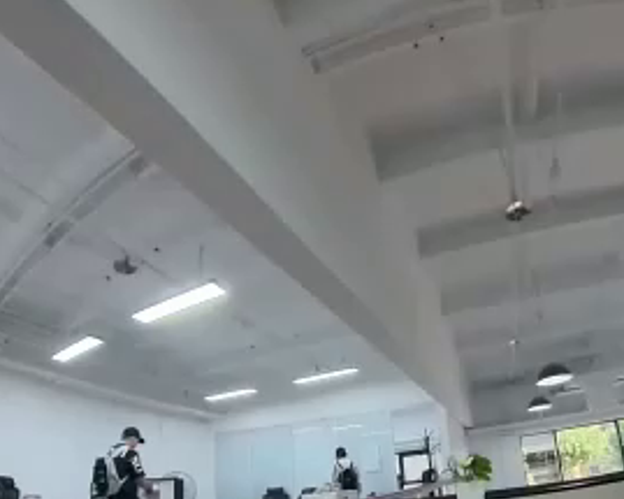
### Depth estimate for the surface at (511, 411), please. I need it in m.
about 4.98 m

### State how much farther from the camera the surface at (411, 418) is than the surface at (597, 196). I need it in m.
about 1.84 m

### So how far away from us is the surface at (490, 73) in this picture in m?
about 2.36 m

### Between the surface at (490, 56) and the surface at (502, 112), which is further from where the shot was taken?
the surface at (502, 112)

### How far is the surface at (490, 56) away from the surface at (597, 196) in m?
about 2.28 m

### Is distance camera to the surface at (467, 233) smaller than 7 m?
yes

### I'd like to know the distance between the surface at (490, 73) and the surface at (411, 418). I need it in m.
about 4.95 m

